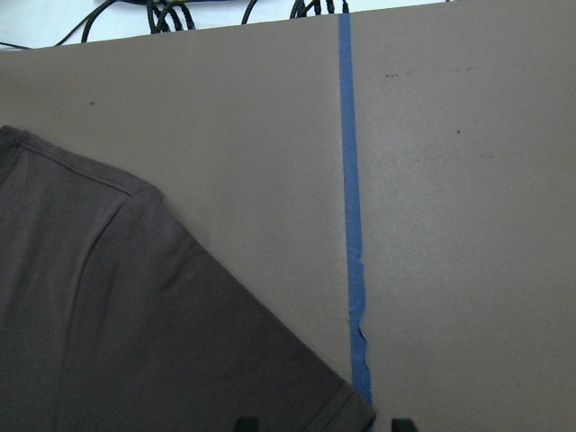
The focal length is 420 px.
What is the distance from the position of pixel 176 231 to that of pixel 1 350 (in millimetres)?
132

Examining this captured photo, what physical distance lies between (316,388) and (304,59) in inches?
9.93

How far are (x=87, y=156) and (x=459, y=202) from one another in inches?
11.00

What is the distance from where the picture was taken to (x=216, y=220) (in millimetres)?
287

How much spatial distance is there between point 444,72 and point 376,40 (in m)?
0.06

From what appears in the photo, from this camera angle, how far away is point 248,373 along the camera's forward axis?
0.24 meters

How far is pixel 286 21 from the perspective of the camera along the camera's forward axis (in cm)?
37.0

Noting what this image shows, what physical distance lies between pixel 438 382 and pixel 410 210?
0.342ft

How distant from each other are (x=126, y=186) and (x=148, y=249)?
0.188 ft

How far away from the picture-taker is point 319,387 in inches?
9.02

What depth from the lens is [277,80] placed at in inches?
13.33

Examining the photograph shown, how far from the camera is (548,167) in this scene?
0.27 metres

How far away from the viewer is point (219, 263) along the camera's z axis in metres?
0.27

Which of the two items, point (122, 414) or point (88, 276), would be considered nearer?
point (122, 414)

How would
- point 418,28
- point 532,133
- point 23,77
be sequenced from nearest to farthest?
point 532,133
point 418,28
point 23,77

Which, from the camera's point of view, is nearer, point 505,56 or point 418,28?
point 505,56

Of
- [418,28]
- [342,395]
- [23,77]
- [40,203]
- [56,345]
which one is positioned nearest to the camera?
[342,395]

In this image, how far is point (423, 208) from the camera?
0.885 feet

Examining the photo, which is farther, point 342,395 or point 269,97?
point 269,97

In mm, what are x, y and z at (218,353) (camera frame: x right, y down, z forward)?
(-42, 82, 245)

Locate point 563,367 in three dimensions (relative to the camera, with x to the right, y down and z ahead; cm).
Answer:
(14.4, 8.0, 21.7)

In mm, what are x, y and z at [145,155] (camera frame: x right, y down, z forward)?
(-111, -46, 323)

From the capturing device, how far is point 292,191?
0.949 feet
